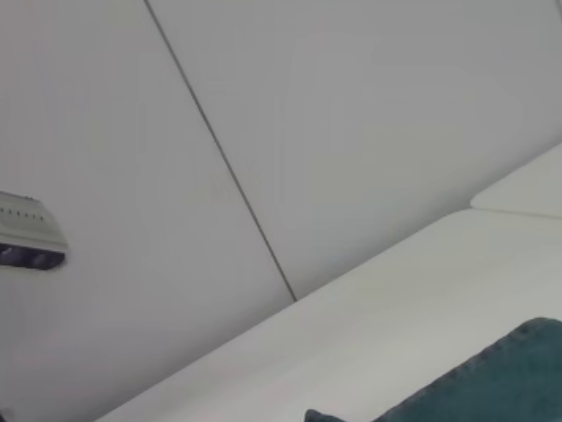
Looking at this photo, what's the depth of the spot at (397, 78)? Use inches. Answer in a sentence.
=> The spot at (397, 78) lies at roughly 36.5 in from the camera.
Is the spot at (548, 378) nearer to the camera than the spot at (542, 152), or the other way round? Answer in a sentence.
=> Of the spot at (548, 378) and the spot at (542, 152), the one nearer the lens is the spot at (548, 378).
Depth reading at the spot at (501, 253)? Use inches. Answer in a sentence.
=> The range from the camera to the spot at (501, 253) is 30.9 in.
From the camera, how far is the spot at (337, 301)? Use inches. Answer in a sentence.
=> The spot at (337, 301) appears at a camera distance of 34.0 in.
